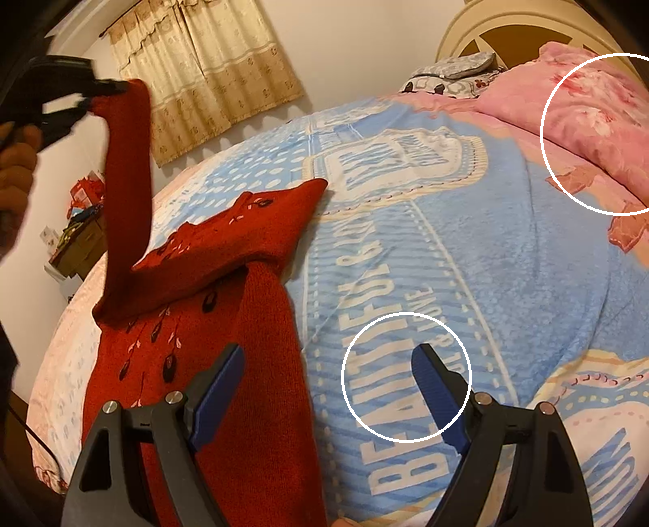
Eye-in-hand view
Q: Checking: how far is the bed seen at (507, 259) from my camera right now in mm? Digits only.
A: 165
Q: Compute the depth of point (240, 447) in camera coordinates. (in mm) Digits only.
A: 120
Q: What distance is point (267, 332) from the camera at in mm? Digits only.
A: 179
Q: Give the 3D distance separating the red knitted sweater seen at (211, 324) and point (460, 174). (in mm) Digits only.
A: 337
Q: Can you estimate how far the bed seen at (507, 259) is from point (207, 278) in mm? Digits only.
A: 290
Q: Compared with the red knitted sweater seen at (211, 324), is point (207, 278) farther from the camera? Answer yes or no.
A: yes
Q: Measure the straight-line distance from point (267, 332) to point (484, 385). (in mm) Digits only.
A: 154
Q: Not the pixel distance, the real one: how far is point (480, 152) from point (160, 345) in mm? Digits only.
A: 502
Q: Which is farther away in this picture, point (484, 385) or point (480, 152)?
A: point (480, 152)
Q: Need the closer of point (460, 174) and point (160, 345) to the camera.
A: point (160, 345)
